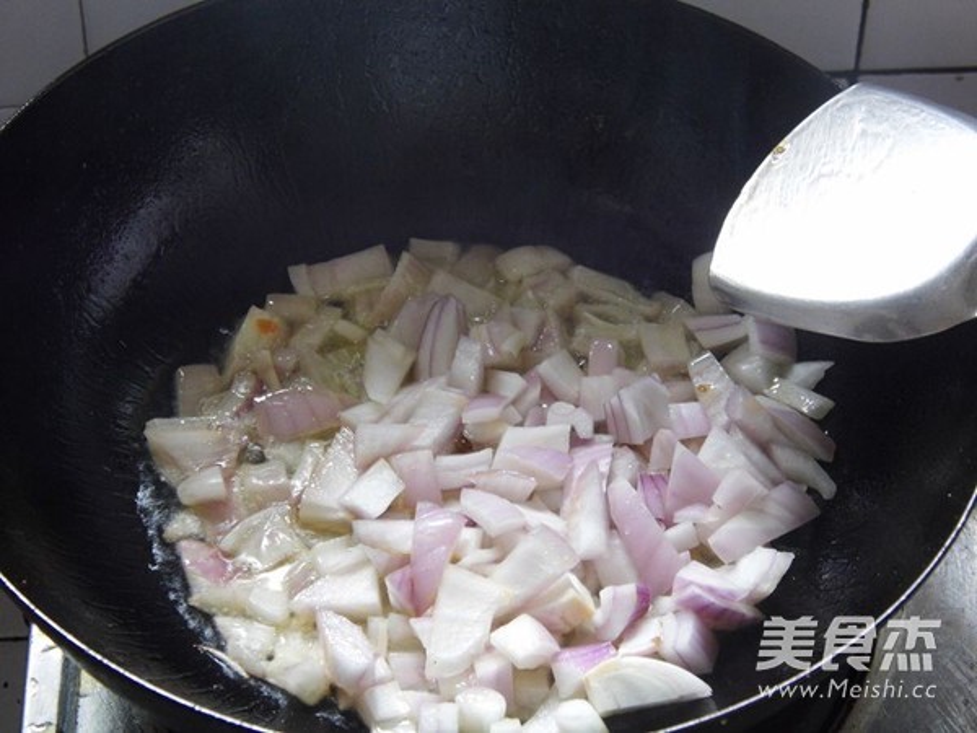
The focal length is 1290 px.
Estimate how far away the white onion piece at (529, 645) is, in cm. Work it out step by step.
Edge pixels: (504, 624), (549, 664)
Real size ≈ 1.8 cm
Size in pixels = √((549 - 504)² + (664 - 624)²) = 60 px
Depth = focal length · real size / size in pixels = 1290 · 1.8 / 60 = 38.7 cm
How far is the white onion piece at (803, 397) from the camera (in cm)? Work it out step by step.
Edge pixels: (771, 384), (829, 412)
Real size ≈ 2.3 cm
Size in pixels = √((829 - 771)² + (412 - 384)²) = 64 px
Depth = focal length · real size / size in pixels = 1290 · 2.3 / 64 = 46.4 cm
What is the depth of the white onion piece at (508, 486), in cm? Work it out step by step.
Edge pixels: (475, 474), (532, 494)
Real size ≈ 2.0 cm
Size in pixels = √((532 - 475)² + (494 - 474)²) = 60 px
Depth = focal length · real size / size in pixels = 1290 · 2.0 / 60 = 43.0 cm
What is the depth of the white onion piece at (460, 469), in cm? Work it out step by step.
Edge pixels: (435, 468), (492, 459)
Real size ≈ 2.0 cm
Size in pixels = √((492 - 435)² + (468 - 459)²) = 58 px
Depth = focal length · real size / size in pixels = 1290 · 2.0 / 58 = 44.5 cm
